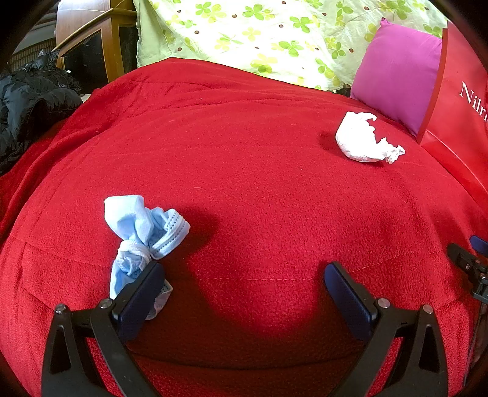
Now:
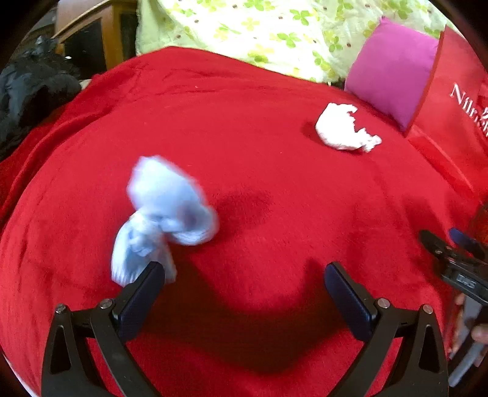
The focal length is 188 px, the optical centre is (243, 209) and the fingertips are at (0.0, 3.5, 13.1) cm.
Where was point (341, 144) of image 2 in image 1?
[364, 156]
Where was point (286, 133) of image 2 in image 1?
[303, 146]
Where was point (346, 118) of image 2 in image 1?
[366, 127]
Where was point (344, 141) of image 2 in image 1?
[367, 153]
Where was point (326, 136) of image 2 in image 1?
[347, 148]
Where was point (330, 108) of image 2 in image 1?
[349, 117]
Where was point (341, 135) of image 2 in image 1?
[362, 146]
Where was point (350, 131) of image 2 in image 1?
[372, 141]
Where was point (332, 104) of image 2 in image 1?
[350, 113]
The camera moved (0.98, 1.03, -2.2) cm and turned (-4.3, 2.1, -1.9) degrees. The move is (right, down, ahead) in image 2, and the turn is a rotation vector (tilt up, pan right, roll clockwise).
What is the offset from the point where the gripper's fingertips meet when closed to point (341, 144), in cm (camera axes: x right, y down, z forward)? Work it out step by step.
Same point in image 1: (364, 156)
Lens distortion: too large to triangulate
Depth by eye ≈ 17.8 cm
Right of the camera ≈ 10.9 cm
Down from the camera ≈ -7.1 cm
From the fingertips = (right, down, depth) - fingertips = (10.9, -7.1, 17.8) - (0.0, 3.5, 13.1) = (10.9, -10.6, 4.7) cm
If I closed now, would that point be between the fingertips? no
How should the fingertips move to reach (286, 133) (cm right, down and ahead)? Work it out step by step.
Same point in image 1: (303, 146)
Lens distortion: too large to triangulate
Depth by eye ≈ 20.7 cm
Right of the camera ≈ 5.1 cm
Down from the camera ≈ -9.1 cm
From the fingertips = (right, down, depth) - fingertips = (5.1, -9.1, 20.7) - (0.0, 3.5, 13.1) = (5.1, -12.6, 7.6) cm
If I closed now, would that point be between the fingertips? no
